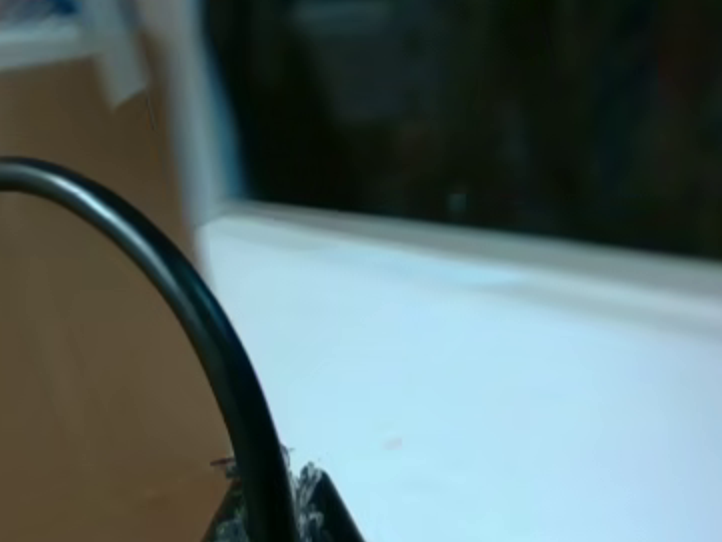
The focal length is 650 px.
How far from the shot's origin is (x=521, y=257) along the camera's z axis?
0.515 meters

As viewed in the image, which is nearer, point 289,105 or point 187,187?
point 289,105

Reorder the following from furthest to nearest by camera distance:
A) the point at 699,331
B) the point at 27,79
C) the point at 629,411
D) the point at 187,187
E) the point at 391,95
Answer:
1. the point at 187,187
2. the point at 27,79
3. the point at 391,95
4. the point at 629,411
5. the point at 699,331

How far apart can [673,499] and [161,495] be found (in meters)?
0.674

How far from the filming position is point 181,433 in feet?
2.932

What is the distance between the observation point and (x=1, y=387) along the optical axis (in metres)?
0.722

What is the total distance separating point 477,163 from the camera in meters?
0.588

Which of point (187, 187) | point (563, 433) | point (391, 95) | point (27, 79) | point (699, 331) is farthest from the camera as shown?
point (187, 187)

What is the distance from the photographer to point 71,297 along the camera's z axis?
0.767 metres

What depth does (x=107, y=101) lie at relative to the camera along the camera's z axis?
30.26 inches

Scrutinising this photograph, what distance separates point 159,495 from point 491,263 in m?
0.615

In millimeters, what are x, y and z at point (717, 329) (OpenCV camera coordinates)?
(198, 33, 394)

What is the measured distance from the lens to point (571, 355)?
464 millimetres

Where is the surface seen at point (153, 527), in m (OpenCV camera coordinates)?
(-0.272, 0.336, 0.808)

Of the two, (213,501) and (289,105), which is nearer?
(289,105)

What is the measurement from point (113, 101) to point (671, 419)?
677mm

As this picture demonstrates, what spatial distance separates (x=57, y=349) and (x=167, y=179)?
0.852 feet

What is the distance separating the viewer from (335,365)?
67.6 centimetres

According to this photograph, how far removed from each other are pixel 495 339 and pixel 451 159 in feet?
0.595

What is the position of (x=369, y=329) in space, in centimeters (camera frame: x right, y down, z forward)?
(0.5, 5.5, 62.0)

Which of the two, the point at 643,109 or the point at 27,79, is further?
the point at 27,79

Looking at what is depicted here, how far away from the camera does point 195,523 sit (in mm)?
813

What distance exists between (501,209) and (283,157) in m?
0.293
